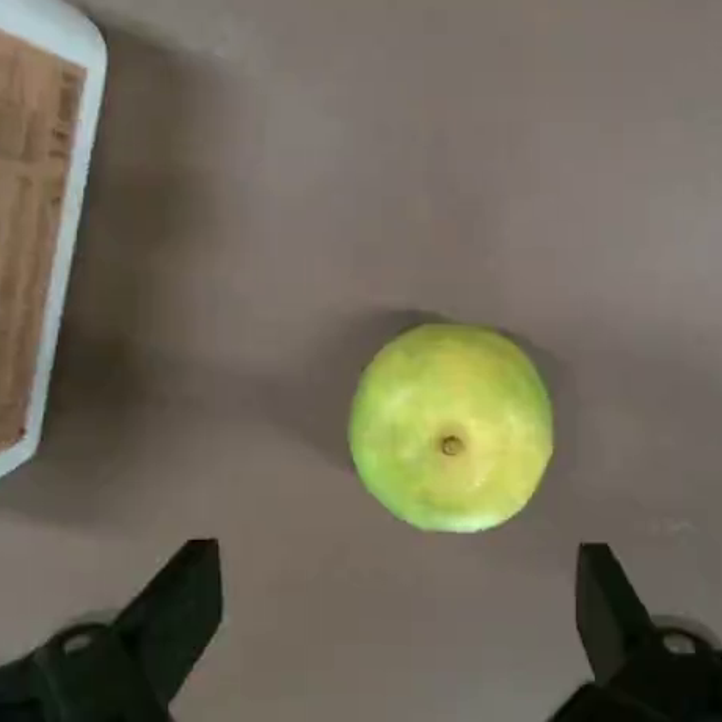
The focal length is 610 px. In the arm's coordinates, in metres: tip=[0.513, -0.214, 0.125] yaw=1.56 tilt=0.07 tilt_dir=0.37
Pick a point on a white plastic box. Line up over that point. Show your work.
White plastic box: pixel (18, 61)
Where the gripper would land: (409, 463)
Error right in the image: about -0.125 m
Error up in the image: about 0.136 m
Image right, in the arm's axes = (cos(yaw), sin(yaw)) = (cos(1.56), sin(1.56)) = (0.011, 1.000)
Image up, in the arm's axes = (-sin(yaw), cos(yaw)) = (-1.000, 0.011)
Move = error right * image right + error up * image up = -0.125 * (0.011, 1.000) + 0.136 * (-1.000, 0.011) = (-0.137, -0.124) m
New position = tip + move = (0.513, -0.214) + (-0.137, -0.124) = (0.376, -0.338) m
Distance to move = sqrt((-0.137)^2 + (-0.124)^2) = 0.185 m
Lined up already (within 0.02 m)? 0.185 >= 0.02, so no
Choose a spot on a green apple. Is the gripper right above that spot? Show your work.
Green apple: pixel (451, 430)
Where the gripper would land: (409, 463)
Error right in the image: about 0.015 m
Error up in the image: about 0.012 m
Image right, in the arm's axes = (cos(yaw), sin(yaw)) = (cos(1.56), sin(1.56)) = (0.011, 1.000)
Image up, in the arm's axes = (-sin(yaw), cos(yaw)) = (-1.000, 0.011)
Move = error right * image right + error up * image up = 0.015 * (0.011, 1.000) + 0.012 * (-1.000, 0.011) = (-0.012, 0.015) m
New position = tip + move = (0.513, -0.214) + (-0.012, 0.015) = (0.501, -0.199) m
Distance to move = sqrt((-0.012)^2 + 0.015^2) = 0.019 m
Lined up (within 0.02 m)? 0.019 < 0.02, so yes
